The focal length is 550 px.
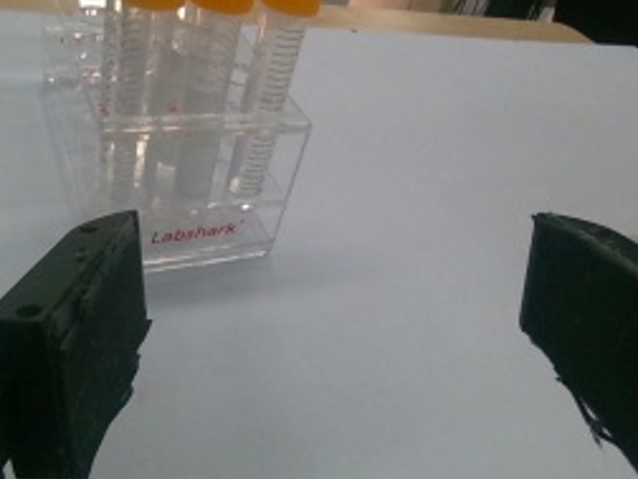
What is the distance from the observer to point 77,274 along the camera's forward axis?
73mm

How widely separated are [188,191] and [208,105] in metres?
0.035

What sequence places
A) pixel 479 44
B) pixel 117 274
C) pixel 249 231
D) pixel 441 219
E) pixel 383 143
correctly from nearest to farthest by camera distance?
pixel 117 274
pixel 249 231
pixel 441 219
pixel 383 143
pixel 479 44

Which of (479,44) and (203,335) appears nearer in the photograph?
(203,335)

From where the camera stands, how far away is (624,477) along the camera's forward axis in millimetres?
225

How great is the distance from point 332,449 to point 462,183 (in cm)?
20.6

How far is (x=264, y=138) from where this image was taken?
0.207 metres

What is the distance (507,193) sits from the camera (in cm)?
35.6

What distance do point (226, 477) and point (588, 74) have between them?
53.7cm

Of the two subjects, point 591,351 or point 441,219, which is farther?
point 441,219

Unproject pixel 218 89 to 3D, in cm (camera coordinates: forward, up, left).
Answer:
(19.1, 5.2, 3.5)

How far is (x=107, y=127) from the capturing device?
17.6cm

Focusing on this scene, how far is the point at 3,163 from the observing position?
0.249 metres

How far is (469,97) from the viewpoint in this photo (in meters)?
0.445

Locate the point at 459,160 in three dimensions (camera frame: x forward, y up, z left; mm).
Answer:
(369, 52, -91)

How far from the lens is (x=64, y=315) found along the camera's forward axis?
2.63 inches

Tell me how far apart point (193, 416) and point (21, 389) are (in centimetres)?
13.1

